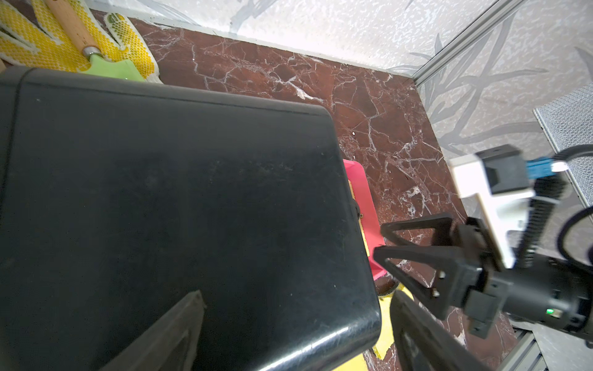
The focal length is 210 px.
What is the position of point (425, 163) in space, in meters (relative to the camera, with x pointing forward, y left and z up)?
(0.552, -0.345, 0.053)

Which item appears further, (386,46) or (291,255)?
(386,46)

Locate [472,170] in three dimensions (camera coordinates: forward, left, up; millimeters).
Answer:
(173, -148, 11)

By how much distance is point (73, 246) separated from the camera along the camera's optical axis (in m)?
0.09

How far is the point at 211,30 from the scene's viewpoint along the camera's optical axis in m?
0.40

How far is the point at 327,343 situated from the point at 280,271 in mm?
48

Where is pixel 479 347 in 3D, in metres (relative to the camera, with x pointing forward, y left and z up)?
(0.436, -0.388, -0.321)

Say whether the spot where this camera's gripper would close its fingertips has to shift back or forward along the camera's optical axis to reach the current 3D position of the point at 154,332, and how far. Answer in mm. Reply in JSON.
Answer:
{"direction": "back", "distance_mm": 25}

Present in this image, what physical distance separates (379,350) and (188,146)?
0.37 meters

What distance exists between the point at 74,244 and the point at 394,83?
0.71 meters

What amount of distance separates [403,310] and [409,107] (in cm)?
64.4

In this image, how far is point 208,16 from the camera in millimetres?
386

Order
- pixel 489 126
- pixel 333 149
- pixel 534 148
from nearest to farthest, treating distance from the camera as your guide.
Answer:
pixel 333 149 < pixel 534 148 < pixel 489 126

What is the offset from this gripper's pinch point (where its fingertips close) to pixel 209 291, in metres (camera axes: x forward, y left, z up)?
(0.008, 0.043, 0.001)

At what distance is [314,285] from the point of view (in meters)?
0.13

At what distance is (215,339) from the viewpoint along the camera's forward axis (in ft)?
0.33

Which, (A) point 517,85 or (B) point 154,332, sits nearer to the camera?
(B) point 154,332

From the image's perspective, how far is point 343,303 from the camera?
0.437ft

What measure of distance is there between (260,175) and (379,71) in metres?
0.60

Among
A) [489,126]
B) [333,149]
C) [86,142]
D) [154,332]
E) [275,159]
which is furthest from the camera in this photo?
[489,126]

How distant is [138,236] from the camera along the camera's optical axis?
3.84 inches

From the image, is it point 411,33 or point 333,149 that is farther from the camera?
point 411,33

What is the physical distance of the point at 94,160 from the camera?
0.10 meters

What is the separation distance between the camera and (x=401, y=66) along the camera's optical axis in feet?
2.12

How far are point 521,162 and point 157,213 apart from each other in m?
0.25

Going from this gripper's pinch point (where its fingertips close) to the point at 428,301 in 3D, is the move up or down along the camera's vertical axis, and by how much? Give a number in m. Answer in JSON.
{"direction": "down", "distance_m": 0.055}

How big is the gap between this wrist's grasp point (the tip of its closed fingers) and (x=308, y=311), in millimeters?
34
